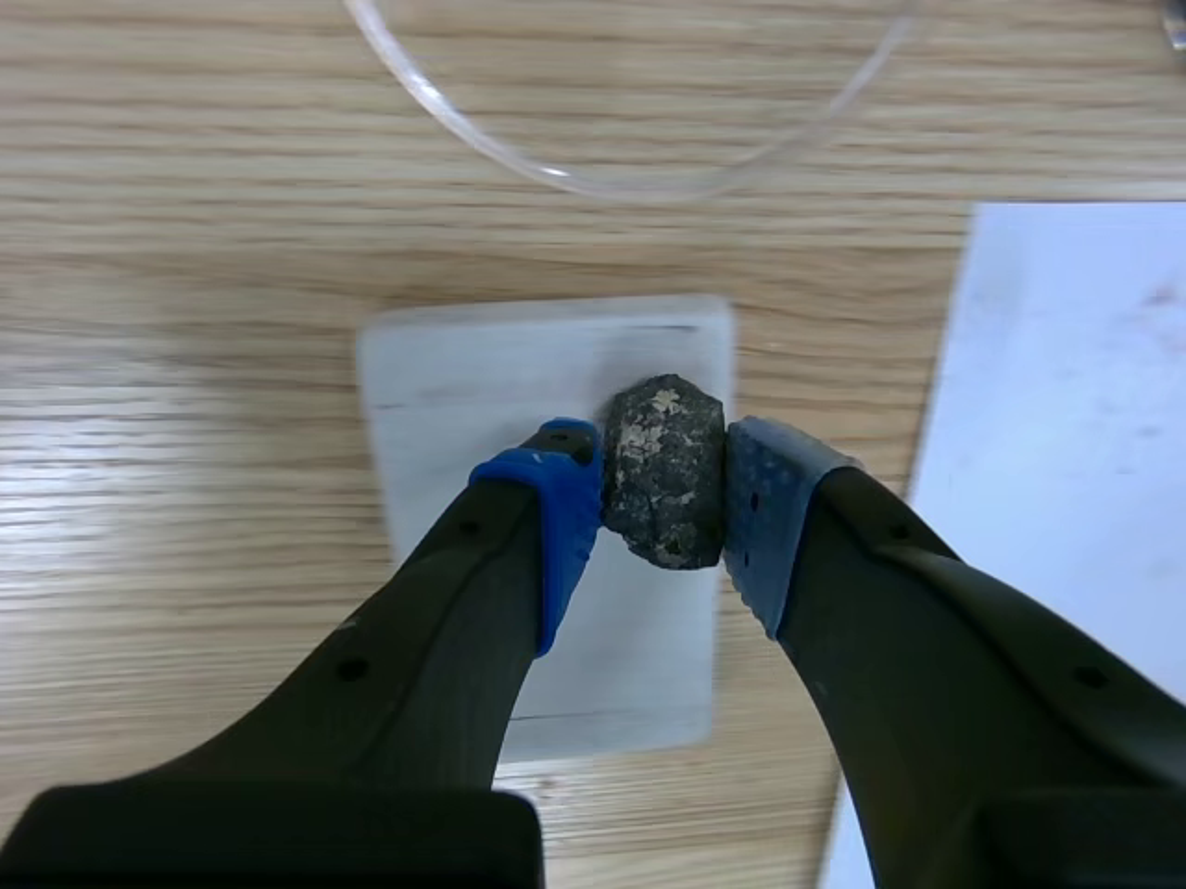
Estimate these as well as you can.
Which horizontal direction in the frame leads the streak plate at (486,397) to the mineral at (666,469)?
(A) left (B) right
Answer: B
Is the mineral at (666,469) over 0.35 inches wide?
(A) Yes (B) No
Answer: A
